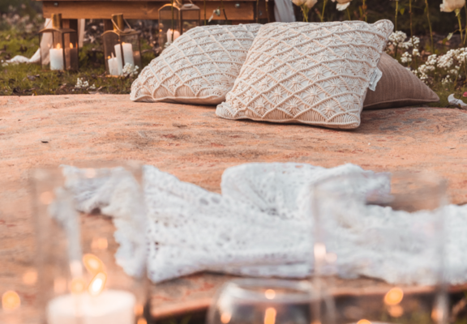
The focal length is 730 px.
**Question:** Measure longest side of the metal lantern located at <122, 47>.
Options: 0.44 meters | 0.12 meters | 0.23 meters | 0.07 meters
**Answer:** 0.23 meters

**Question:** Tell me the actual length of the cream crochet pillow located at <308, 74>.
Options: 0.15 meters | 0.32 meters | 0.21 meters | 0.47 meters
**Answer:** 0.47 meters

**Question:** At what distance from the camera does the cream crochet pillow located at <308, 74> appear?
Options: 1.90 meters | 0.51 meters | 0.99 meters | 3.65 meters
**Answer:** 1.90 meters

